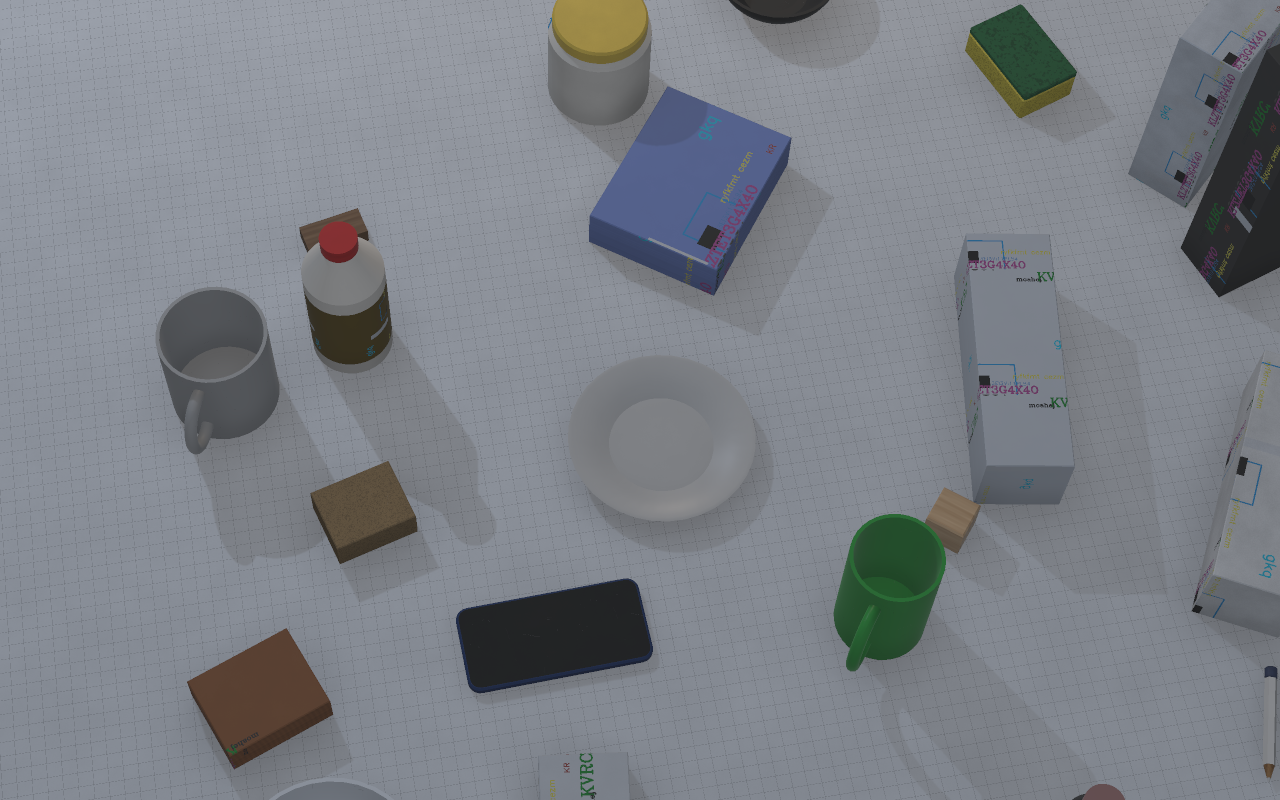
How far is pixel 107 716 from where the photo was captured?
179.1cm

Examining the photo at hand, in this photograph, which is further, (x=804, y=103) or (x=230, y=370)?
(x=804, y=103)

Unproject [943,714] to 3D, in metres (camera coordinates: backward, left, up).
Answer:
(-1.814, -0.234, -0.242)

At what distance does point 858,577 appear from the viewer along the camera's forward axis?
1.745 meters

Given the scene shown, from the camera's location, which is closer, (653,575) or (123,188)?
(653,575)

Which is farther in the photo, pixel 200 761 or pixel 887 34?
pixel 887 34

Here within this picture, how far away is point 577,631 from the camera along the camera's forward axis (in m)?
1.828

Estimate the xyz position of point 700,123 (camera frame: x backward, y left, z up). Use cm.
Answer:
(-202.3, -5.2, 23.8)

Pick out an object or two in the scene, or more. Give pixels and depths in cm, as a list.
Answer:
- mug [216,350]: 194.3 cm
- box [260,698]: 177.1 cm

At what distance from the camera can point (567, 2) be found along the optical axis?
2.004 m

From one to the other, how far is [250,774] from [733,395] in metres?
0.491

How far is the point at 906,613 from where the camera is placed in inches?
69.17

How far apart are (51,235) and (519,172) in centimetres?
40.2

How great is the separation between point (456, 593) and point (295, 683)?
150mm

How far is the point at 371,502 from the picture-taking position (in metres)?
1.853

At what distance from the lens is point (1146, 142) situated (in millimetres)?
2014

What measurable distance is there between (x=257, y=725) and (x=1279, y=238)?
92.4 centimetres

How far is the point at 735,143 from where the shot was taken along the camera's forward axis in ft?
6.608
